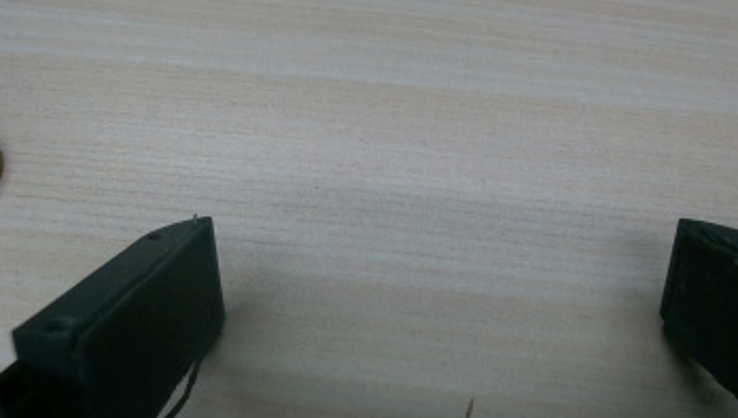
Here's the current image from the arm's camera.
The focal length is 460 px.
(1) Measure how far the point at x=560, y=18 and the point at x=327, y=109 are from each other.
A) 18.5 inches B) 10.1 inches C) 5.5 inches D) 3.0 inches
Solution: D) 3.0 inches
(2) Work out which of the point at x=90, y=162 and the point at x=692, y=334 is closer to the camera.
A) the point at x=692, y=334 B) the point at x=90, y=162
Solution: A) the point at x=692, y=334
(3) What's the depth of the point at x=554, y=346 in this frame?
A) 3.6 inches B) 1.1 inches C) 6.6 inches D) 2.0 inches
Solution: A) 3.6 inches
